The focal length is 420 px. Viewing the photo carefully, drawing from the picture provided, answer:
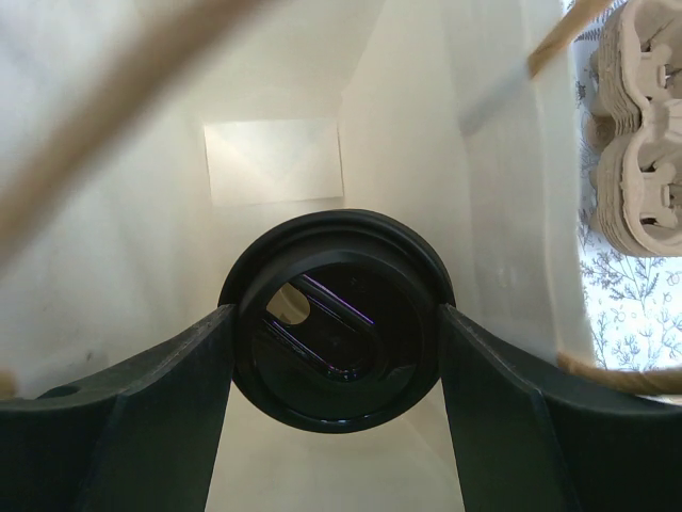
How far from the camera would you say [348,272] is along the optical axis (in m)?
0.14

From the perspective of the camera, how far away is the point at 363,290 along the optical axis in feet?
0.46

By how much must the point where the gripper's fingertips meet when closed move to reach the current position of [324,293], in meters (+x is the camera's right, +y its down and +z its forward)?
(-0.004, -0.008, -0.010)

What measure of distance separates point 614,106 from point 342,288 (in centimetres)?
33.3

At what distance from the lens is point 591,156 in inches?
15.44

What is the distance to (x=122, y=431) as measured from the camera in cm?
7.0

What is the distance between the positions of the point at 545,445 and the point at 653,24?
42.1 cm

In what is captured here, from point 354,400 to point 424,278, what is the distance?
50 mm

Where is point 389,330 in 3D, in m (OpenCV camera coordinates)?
(0.016, 0.024, 0.144)

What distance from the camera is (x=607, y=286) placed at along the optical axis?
0.40 m

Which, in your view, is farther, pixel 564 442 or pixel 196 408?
pixel 196 408

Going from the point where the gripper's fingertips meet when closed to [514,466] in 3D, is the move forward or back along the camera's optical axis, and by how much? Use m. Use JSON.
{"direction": "back", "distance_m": 0.067}

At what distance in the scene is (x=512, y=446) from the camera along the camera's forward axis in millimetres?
83

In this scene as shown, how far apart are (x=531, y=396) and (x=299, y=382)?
90mm

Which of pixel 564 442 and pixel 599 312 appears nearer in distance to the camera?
pixel 564 442

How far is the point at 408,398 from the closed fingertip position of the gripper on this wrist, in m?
0.04

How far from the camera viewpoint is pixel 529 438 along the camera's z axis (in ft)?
0.25

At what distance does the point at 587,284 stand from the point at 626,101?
0.16 metres

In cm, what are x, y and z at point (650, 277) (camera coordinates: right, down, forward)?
(30.2, 1.7, 40.5)

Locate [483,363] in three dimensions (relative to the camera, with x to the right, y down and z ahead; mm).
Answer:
(34, 24, 99)

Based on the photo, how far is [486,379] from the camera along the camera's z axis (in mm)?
97

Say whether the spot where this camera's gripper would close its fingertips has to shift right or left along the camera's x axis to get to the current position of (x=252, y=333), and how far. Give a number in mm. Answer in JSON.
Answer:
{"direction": "left", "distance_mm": 28}

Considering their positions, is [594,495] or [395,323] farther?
[395,323]

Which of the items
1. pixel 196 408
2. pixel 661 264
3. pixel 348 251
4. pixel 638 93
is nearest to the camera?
pixel 196 408

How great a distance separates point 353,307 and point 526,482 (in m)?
0.08

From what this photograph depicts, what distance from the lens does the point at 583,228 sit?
0.39 metres

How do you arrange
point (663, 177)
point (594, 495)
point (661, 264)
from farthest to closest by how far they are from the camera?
1. point (661, 264)
2. point (663, 177)
3. point (594, 495)
